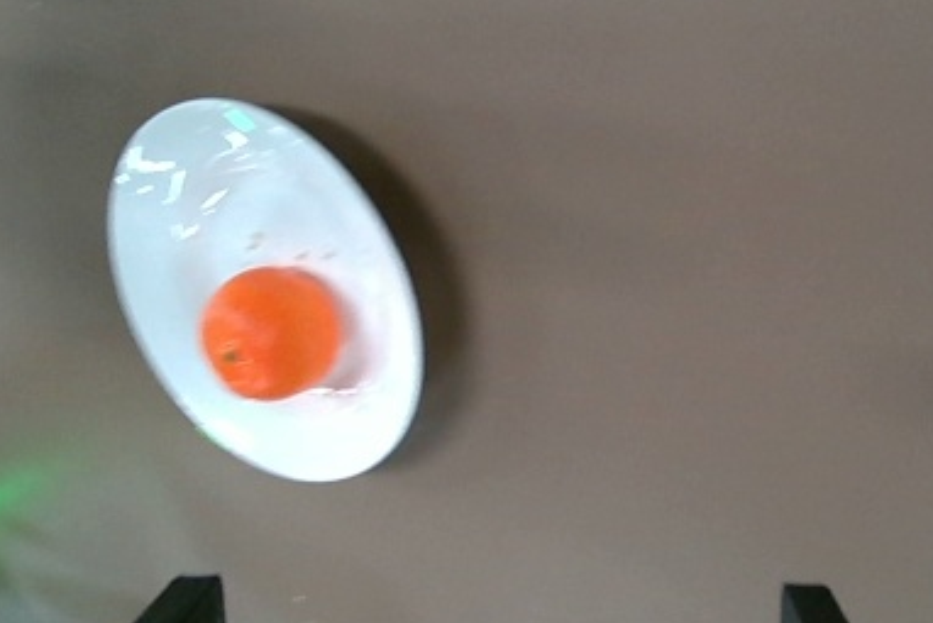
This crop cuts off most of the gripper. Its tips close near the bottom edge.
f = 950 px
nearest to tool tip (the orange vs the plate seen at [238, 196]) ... orange
